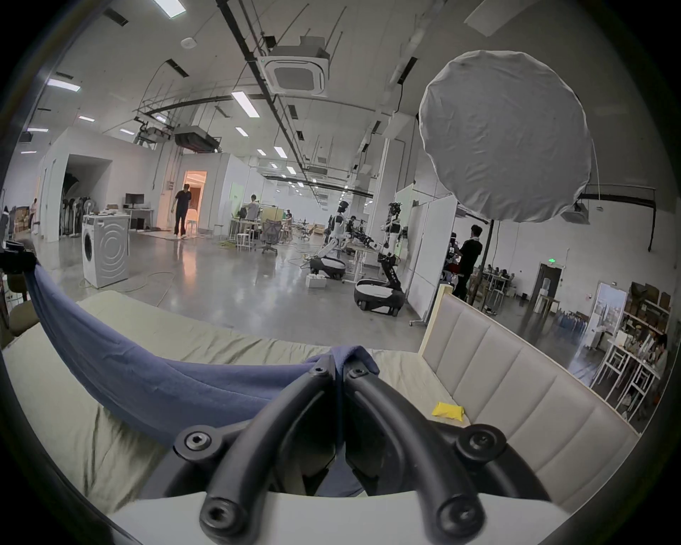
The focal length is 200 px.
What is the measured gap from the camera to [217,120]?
471.1 centimetres

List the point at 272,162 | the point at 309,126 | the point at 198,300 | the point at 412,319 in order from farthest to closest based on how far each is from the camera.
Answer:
the point at 272,162 → the point at 309,126 → the point at 412,319 → the point at 198,300

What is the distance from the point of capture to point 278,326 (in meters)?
1.917

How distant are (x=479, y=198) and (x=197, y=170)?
26.269ft

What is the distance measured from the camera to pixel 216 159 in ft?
17.733

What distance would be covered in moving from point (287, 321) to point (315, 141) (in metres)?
7.009

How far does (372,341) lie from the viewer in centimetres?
199.0

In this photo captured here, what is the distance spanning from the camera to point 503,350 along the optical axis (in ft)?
1.536

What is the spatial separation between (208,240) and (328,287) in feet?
14.791

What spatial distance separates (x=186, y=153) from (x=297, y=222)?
529.5 centimetres

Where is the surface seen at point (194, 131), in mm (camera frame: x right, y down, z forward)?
(-4461, -4290, 4033)

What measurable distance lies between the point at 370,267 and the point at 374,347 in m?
3.341

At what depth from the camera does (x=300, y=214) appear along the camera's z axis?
665.3cm

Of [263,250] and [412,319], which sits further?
[263,250]

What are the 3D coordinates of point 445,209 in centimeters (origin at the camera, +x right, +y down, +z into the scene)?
(142.8, -86.0, 242.1)

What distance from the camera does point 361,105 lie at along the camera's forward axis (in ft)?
15.248

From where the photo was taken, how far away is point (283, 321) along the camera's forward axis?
2.028m

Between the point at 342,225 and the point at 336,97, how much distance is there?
4304mm

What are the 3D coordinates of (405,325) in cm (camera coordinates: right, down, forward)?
(85.1, 69.3, 248.4)

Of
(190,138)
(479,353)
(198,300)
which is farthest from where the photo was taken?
(190,138)

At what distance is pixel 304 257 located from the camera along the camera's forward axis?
17.314 feet

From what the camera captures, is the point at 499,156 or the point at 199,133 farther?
the point at 199,133
